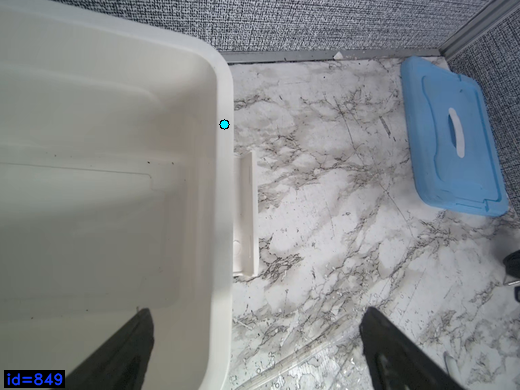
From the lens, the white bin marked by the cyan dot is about 16.5 cm away.
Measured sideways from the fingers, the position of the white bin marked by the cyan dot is 2.1 cm left.
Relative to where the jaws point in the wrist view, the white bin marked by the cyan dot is 5.5 cm up.
